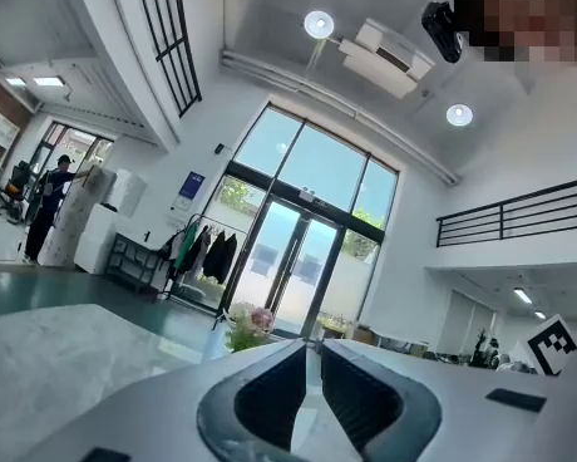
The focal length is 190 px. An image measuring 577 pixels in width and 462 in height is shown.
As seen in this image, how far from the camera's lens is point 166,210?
304.2 centimetres

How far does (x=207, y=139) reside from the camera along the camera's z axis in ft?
11.17

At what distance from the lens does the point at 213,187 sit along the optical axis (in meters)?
3.44

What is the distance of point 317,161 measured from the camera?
4063 millimetres

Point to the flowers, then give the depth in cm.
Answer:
(250, 330), 43.1 cm

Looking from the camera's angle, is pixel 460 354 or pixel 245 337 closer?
pixel 245 337

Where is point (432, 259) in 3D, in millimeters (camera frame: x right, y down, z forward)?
(3334, 603, 3647)

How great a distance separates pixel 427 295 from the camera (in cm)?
362.7

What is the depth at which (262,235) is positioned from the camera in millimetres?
3563

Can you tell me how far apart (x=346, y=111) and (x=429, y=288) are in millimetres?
4544

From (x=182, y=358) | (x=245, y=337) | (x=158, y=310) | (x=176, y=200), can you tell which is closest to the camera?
(x=245, y=337)

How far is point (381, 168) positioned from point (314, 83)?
2533 mm

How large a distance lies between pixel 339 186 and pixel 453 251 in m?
2.93

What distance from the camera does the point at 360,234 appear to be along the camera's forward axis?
3.85 metres

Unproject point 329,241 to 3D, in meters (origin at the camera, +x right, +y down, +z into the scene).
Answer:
(0.816, 0.209, 3.746)

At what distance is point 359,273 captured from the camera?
372.6 cm

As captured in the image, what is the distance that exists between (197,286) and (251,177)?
226.6 cm

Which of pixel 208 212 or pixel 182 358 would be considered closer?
pixel 182 358
